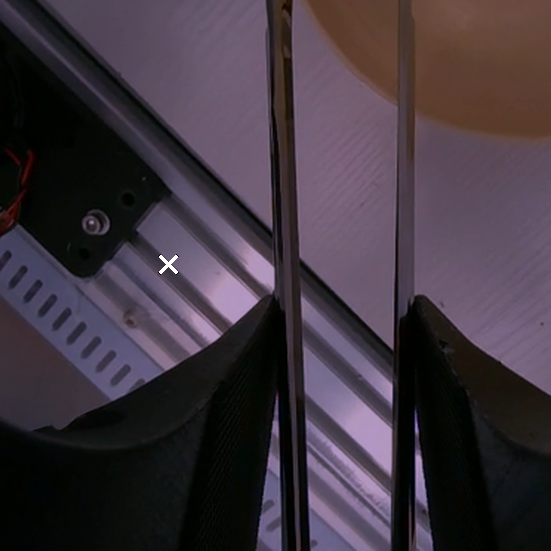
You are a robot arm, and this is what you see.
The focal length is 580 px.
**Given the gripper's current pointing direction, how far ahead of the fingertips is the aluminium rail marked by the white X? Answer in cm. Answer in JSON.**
{"value_cm": 9.1}

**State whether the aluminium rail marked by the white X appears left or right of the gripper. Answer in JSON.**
{"value": "left"}

